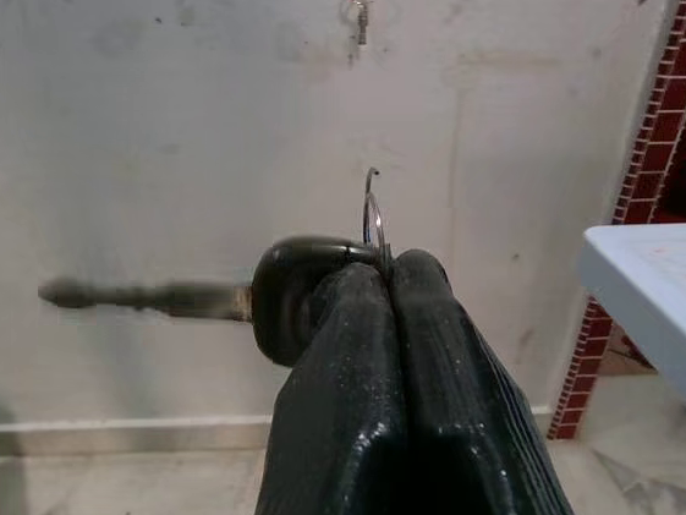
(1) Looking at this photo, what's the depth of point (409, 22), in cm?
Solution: approximately 72.1 cm
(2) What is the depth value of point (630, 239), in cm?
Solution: approximately 42.6 cm
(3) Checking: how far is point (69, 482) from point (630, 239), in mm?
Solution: approximately 1116 mm
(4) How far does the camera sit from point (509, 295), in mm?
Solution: approximately 934 mm
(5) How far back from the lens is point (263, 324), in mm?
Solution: approximately 114 mm
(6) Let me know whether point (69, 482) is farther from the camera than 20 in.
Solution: yes
